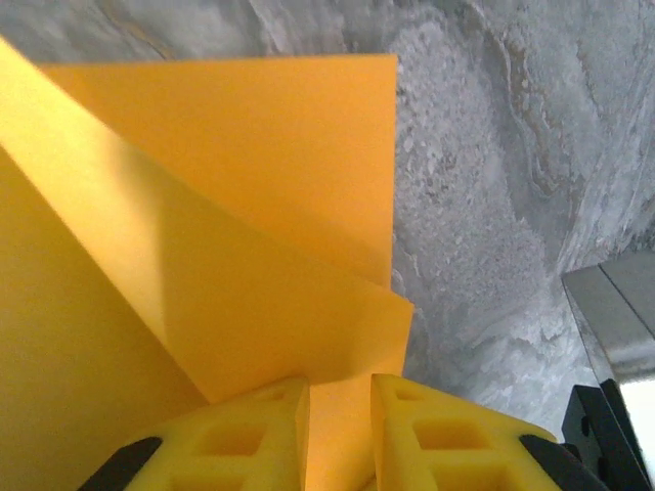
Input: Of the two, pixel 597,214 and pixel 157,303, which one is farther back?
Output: pixel 597,214
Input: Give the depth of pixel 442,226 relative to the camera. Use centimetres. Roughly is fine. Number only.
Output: 13
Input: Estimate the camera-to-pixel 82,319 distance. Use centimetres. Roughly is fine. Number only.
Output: 6
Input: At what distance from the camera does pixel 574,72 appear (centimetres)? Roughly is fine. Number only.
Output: 16
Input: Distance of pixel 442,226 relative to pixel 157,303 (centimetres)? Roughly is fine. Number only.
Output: 9
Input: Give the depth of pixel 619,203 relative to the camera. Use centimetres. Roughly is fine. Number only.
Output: 26
